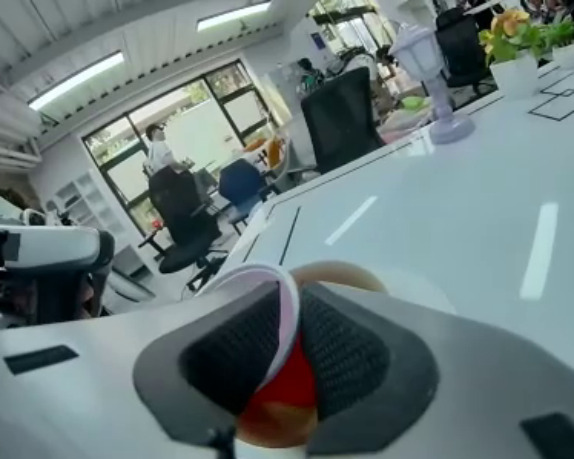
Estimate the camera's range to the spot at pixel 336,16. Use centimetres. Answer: Around 312.4 cm.
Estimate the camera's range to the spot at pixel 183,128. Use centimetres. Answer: Around 360.8 cm.
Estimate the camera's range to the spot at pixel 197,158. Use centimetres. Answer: Around 379.9 cm.
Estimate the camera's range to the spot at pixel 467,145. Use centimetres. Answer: Around 26.4 cm.
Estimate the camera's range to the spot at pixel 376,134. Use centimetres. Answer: Around 120.0 cm.
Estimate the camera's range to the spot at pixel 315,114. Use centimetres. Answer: Around 94.2 cm.
